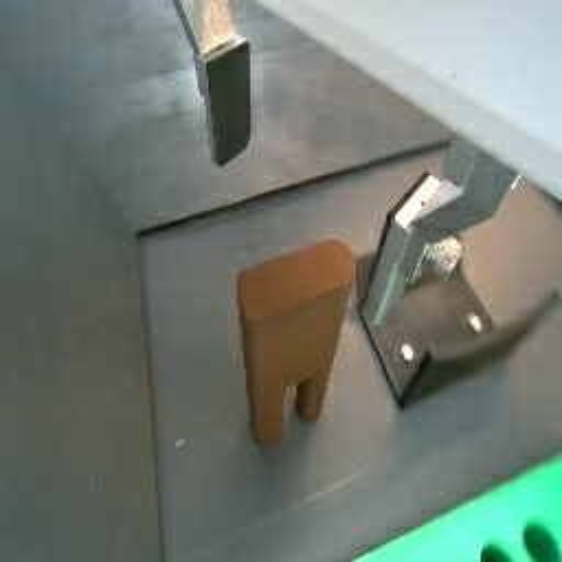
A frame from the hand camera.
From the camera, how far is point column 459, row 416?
about 0.300 m

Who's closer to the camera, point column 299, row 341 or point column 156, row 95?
point column 299, row 341

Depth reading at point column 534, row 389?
about 0.311 m

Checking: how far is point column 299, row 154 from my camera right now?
about 0.414 m

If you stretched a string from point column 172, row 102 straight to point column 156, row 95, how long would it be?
about 0.017 m

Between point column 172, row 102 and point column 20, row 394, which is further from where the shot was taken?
point column 172, row 102

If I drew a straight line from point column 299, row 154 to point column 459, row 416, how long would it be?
about 0.269 m

